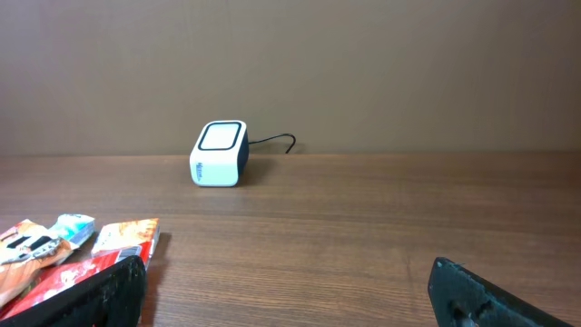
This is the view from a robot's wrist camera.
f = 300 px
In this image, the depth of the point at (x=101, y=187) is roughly 57.2 cm.
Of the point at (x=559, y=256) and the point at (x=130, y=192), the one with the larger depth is the point at (x=130, y=192).
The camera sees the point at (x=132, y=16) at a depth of 58.6 cm.
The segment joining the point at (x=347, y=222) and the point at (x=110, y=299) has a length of 36.3 cm.
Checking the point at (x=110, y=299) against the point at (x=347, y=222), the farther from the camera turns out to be the point at (x=347, y=222).
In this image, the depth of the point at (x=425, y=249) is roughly 35.4 cm.
